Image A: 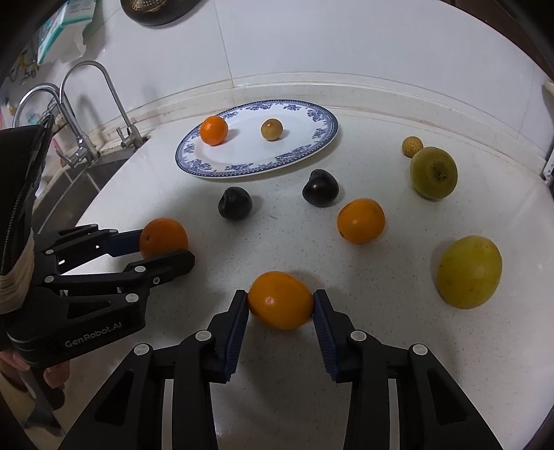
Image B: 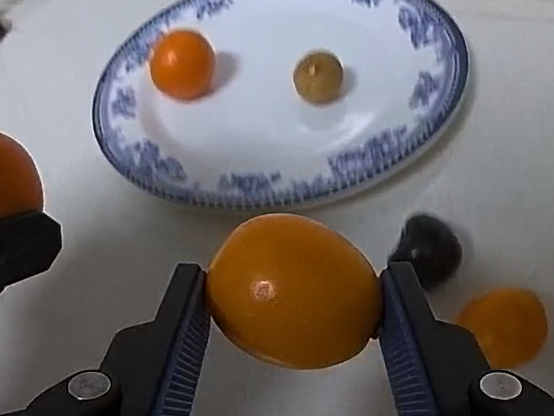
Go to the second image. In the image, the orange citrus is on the right.
